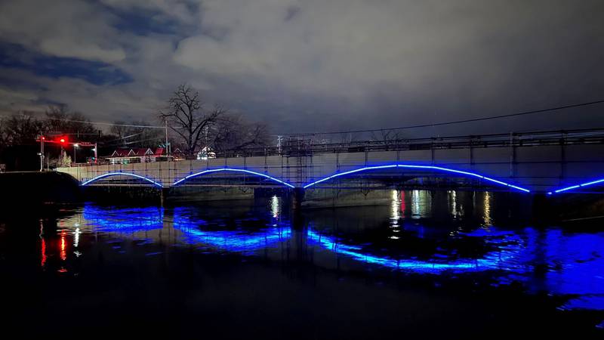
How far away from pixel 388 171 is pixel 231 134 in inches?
1640

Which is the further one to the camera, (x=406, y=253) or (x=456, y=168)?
(x=456, y=168)

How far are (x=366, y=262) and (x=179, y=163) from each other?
93.4ft

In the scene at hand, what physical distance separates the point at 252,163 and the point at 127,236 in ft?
40.8

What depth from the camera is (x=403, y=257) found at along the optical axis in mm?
16406

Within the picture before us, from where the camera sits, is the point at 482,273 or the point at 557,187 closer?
the point at 482,273

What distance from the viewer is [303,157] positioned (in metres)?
28.1

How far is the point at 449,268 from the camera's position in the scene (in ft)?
46.8

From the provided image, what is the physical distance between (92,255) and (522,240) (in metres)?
21.5

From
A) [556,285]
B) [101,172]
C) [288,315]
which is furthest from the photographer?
[101,172]

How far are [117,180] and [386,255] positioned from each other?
41.5 meters

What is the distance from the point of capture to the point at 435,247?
61.3ft

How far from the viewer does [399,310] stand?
1005 centimetres

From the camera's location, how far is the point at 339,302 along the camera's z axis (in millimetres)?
10656

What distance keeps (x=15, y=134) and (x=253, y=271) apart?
86.4m

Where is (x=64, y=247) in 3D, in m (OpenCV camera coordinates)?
(-11.80, 3.84, 18.70)

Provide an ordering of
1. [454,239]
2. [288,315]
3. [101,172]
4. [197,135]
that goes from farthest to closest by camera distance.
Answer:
[197,135], [101,172], [454,239], [288,315]

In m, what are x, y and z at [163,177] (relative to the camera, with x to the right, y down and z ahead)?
(-14.80, 0.85, 40.22)

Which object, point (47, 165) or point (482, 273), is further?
point (47, 165)

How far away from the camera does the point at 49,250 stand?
1795cm

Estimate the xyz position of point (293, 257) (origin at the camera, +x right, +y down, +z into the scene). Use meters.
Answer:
(-0.38, 3.86, 16.66)

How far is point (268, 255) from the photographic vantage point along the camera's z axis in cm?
1675

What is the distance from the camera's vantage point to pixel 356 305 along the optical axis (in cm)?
1041
